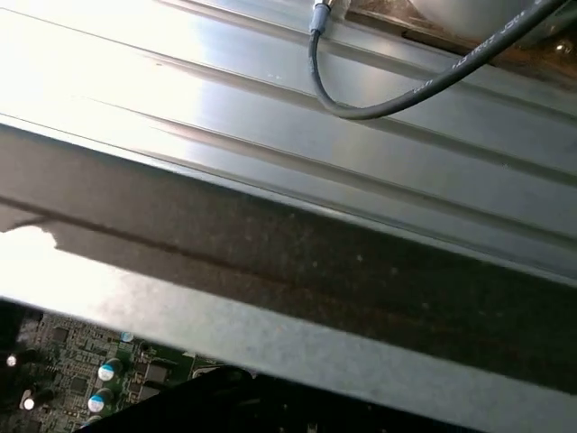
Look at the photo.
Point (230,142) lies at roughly 22.4 cm from the camera.
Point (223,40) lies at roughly 22.8 cm from the camera.
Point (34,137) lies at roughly 3.9 cm from the camera.
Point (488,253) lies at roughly 20.7 cm from the camera.
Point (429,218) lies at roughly 22.4 cm from the camera.
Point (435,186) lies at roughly 22.6 cm from the camera.
